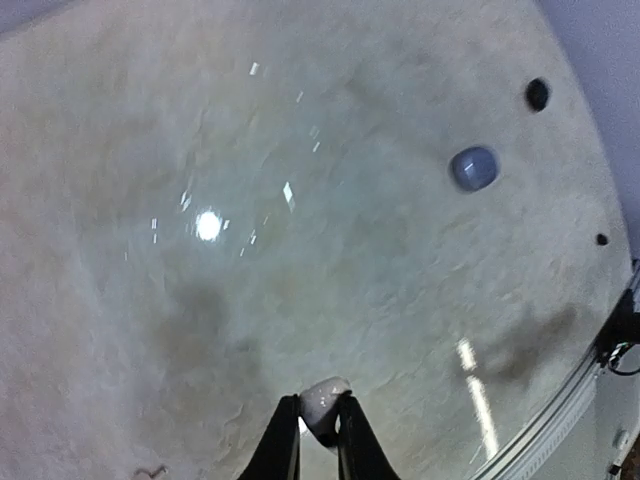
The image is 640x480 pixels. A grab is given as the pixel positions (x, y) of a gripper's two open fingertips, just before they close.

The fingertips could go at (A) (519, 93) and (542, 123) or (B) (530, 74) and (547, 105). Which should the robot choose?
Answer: B

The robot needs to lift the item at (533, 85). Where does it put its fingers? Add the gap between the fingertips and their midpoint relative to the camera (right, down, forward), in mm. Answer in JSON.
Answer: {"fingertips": [[521, 89], [547, 111]], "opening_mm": 68, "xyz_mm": [339, -210, 428]}

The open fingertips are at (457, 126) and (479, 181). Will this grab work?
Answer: No

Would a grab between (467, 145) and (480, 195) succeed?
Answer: Yes

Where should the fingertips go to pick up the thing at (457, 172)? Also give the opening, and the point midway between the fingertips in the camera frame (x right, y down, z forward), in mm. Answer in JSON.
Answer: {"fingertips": [[461, 142], [481, 198]], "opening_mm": 68, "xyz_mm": [178, -75, 360]}

